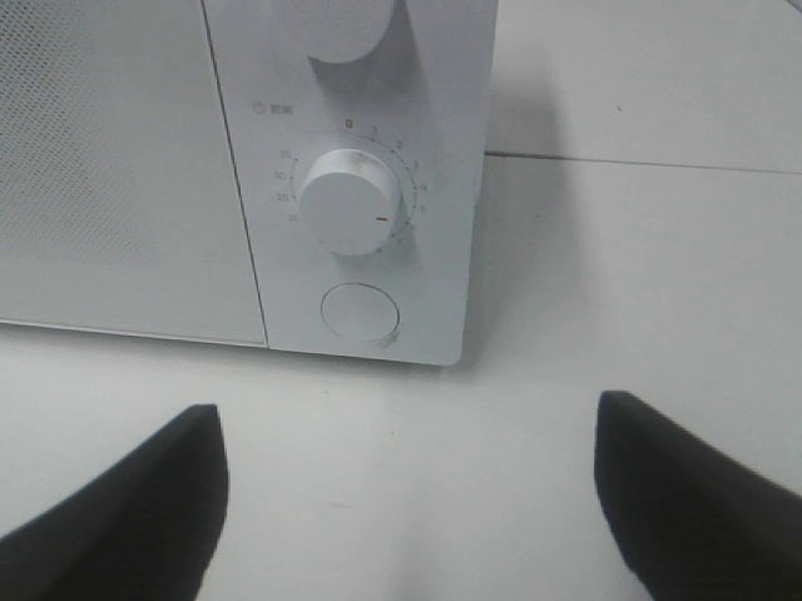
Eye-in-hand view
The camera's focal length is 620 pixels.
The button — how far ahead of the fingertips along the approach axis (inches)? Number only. 5.9
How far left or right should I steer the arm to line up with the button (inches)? 0.6 left
